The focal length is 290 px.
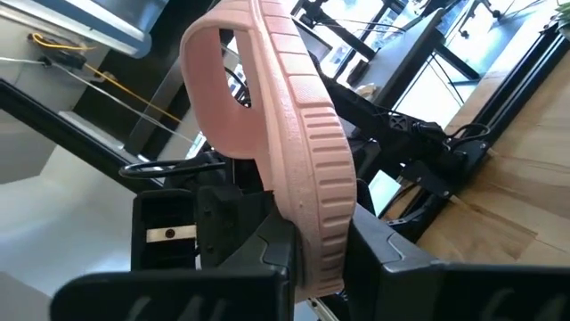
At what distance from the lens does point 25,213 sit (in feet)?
6.807

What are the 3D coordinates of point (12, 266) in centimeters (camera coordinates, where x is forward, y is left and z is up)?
(179.3, 173.8, -65.7)

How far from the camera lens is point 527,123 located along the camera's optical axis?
19.65 inches

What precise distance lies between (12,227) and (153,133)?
116.7cm

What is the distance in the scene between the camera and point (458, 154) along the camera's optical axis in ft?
1.801

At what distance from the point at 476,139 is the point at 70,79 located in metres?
2.952

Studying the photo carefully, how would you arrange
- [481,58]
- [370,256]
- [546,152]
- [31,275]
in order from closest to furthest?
[370,256]
[546,152]
[31,275]
[481,58]

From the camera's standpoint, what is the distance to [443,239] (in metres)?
0.502

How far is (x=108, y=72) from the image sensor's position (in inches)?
101.88

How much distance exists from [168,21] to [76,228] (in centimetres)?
190.4

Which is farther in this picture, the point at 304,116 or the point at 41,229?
the point at 41,229

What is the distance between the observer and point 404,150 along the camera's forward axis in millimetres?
538

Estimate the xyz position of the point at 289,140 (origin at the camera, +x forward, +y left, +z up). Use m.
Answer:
(0.084, 0.000, 0.006)

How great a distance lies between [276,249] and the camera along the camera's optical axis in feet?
0.219

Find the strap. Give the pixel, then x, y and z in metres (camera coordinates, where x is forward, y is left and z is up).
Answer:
(209, 66), at (0.151, 0.042, 0.050)

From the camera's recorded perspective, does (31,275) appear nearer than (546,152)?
No

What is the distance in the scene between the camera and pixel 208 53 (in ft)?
0.482

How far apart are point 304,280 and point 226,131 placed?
0.355 ft
